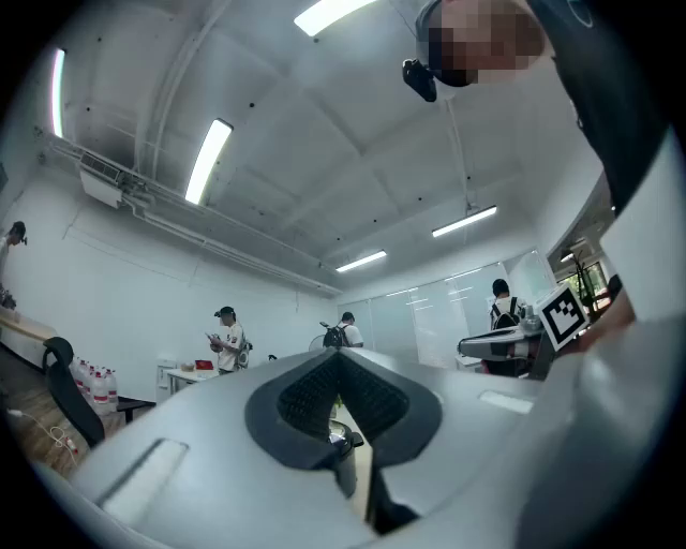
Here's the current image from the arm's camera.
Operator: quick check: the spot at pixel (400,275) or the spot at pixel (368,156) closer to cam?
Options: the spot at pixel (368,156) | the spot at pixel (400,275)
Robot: the spot at pixel (368,156)
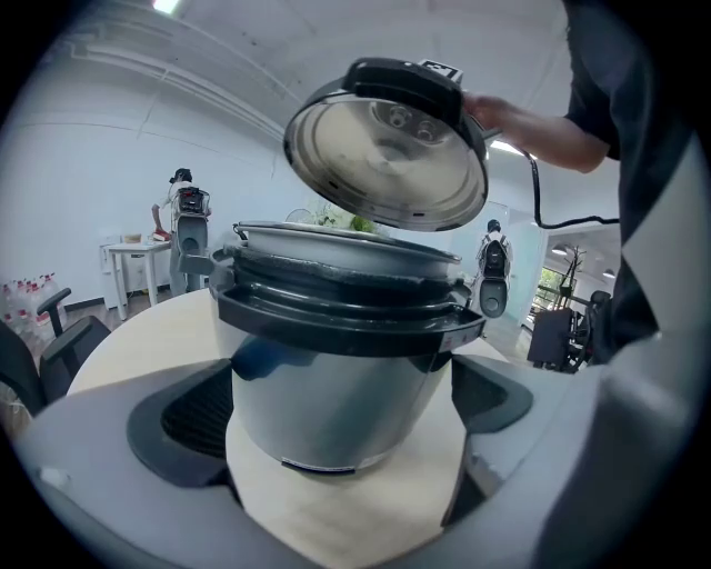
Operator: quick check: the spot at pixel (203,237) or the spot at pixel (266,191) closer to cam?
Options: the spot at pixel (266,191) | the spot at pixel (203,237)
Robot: the spot at pixel (203,237)
